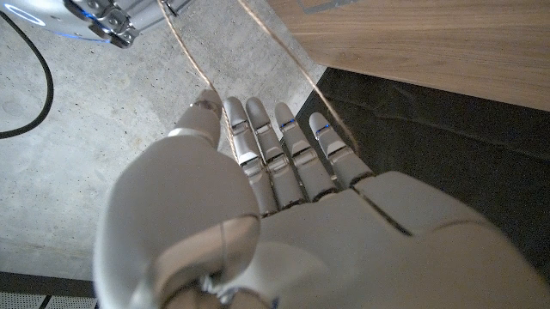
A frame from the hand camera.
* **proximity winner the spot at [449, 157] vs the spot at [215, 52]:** spot at [449, 157]
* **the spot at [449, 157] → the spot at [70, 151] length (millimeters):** 1194
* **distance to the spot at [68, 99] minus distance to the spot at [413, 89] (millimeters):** 171
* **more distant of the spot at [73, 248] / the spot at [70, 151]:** spot at [73, 248]
